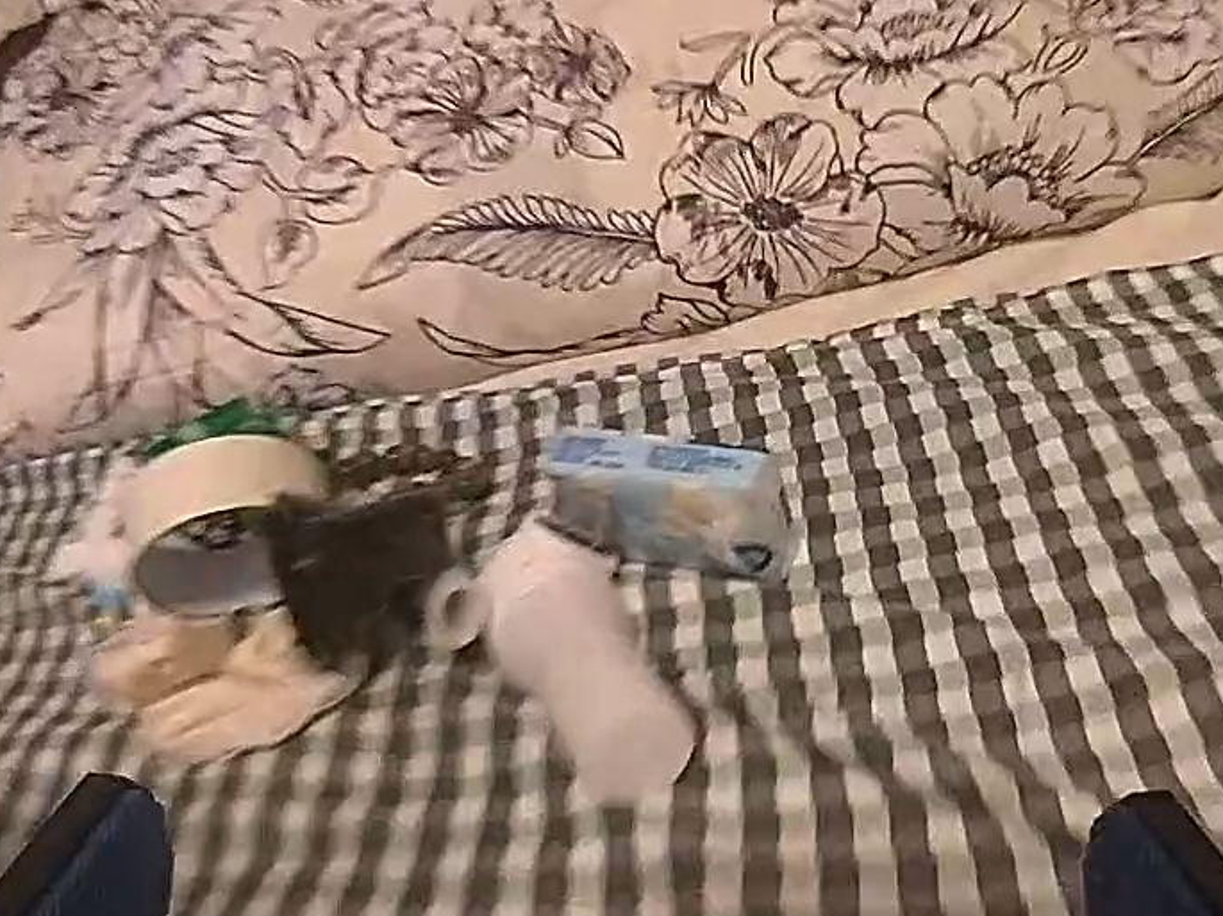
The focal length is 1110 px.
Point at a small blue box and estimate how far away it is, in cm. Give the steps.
Pixel: (670, 504)
Edges: (541, 486), (788, 520)
Apparent size = sqrt((788 - 541)^2 + (520 - 486)^2) = 249 px
Real size: about 7.8 cm
Depth = focal length * real size / apparent size = 1110 * 7.8 / 249 = 34.8 cm
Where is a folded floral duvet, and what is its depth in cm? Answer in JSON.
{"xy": [456, 129], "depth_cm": 49.3}
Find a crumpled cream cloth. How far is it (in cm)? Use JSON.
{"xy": [224, 682], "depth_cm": 33.8}
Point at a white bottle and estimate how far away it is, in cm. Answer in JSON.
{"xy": [590, 656], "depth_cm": 29.8}
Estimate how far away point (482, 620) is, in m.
0.325
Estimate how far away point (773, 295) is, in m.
0.492
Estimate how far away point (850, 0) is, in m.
0.498
